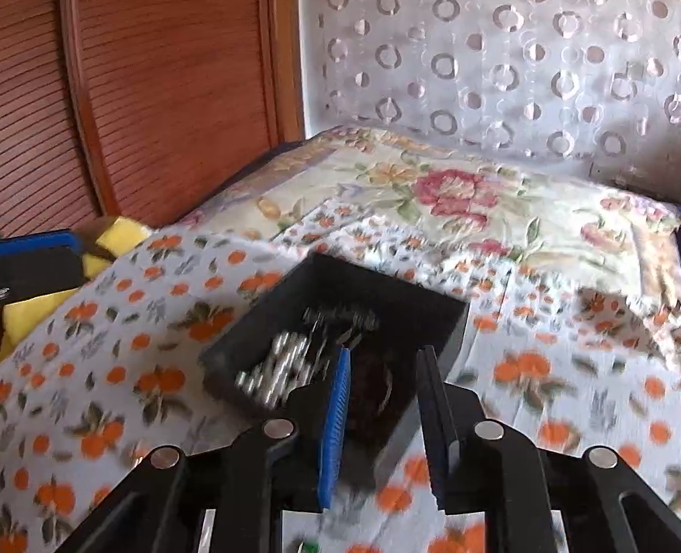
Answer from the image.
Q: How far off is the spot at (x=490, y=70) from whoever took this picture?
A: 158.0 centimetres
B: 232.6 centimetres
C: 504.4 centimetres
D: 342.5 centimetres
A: A
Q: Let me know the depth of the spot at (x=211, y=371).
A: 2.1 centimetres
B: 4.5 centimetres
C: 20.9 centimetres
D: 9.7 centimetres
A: C
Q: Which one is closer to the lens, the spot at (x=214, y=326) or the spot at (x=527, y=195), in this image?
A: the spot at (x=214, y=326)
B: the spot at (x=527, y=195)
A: A
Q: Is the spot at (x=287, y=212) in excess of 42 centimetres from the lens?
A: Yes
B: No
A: A
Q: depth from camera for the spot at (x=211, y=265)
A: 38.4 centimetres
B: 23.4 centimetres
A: A
